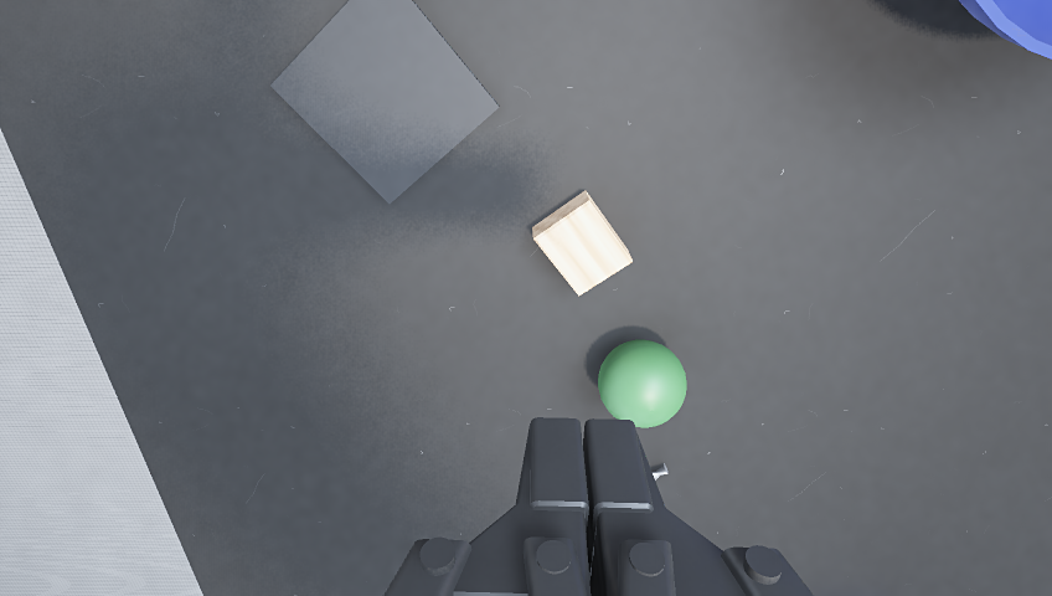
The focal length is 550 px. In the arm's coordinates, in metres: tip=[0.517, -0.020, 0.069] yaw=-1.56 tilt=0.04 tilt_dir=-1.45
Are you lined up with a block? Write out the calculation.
Block: pixel (581, 243)
Going straight down, the gripper lands at: (538, 191)
Error right in the image ≈ 0.018 m
Error up in the image ≈ -0.018 m
Image right, in the arm's axes = (cos(yaw), sin(yaw)) = (cos(-1.56), sin(-1.56)) = (0.011, -1.000)
Image up, in the arm's axes = (-sin(yaw), cos(yaw)) = (1.000, 0.011)
Move = error right * image right + error up * image up = 0.018 * (0.011, -1.000) + (-0.018) * (1.000, 0.011) = (-0.018, -0.018) m
New position = tip + move = (0.517, -0.020) + (-0.018, -0.018) = (0.499, -0.038) m
Distance to move = sqrt((-0.018)^2 + (-0.018)^2) = 0.025 m
Lined up (within 0.02 m)? 0.025 >= 0.02, so no
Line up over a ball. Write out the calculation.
Ball: pixel (641, 383)
Going straight down, the gripper lands at: (538, 191)
Error right in the image ≈ 0.047 m
Error up in the image ≈ -0.078 m
Image right, in the arm's axes = (cos(yaw), sin(yaw)) = (cos(-1.56), sin(-1.56)) = (0.011, -1.000)
Image up, in the arm's axes = (-sin(yaw), cos(yaw)) = (1.000, 0.011)
Move = error right * image right + error up * image up = 0.047 * (0.011, -1.000) + (-0.078) * (1.000, 0.011) = (-0.077, -0.048) m
New position = tip + move = (0.517, -0.020) + (-0.077, -0.048) = (0.440, -0.068) m
Distance to move = sqrt((-0.077)^2 + (-0.048)^2) = 0.091 m
Already lined up (within 0.02 m)? 0.091 >= 0.02, so no
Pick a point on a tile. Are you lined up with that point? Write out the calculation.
Tile: pixel (385, 92)
Going straight down, the gripper lands at: (538, 191)
Error right in the image ≈ -0.063 m
Error up in the image ≈ 0.042 m
Image right, in the arm's axes = (cos(yaw), sin(yaw)) = (cos(-1.56), sin(-1.56)) = (0.011, -1.000)
Image up, in the arm's axes = (-sin(yaw), cos(yaw)) = (1.000, 0.011)
Move = error right * image right + error up * image up = -0.063 * (0.011, -1.000) + 0.042 * (1.000, 0.011) = (0.041, 0.063) m
New position = tip + move = (0.517, -0.020) + (0.041, 0.063) = (0.558, 0.043) m
Distance to move = sqrt(0.041^2 + 0.063^2) = 0.075 m
Lined up (within 0.02 m)? 0.075 >= 0.02, so no
